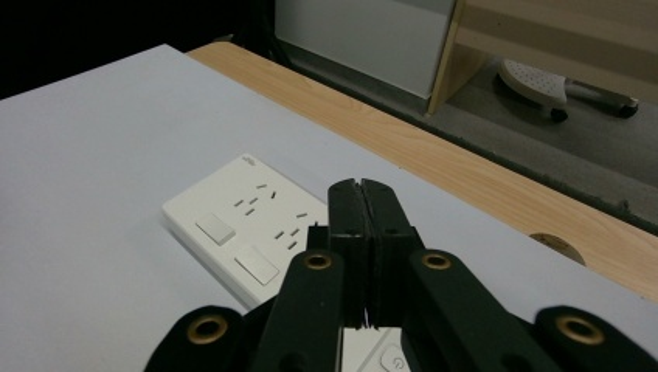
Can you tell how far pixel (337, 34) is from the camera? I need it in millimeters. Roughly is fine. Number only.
1548
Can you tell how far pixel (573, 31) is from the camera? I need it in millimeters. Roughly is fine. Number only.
1055
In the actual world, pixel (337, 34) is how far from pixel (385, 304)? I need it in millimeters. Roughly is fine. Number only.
1640
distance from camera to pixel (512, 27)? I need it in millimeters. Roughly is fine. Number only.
1147
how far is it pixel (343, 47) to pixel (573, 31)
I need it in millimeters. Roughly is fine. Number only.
884
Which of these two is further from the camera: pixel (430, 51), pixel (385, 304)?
pixel (430, 51)
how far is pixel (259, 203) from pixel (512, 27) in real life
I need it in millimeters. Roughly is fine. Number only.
1255
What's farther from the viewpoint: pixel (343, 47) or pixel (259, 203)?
pixel (343, 47)
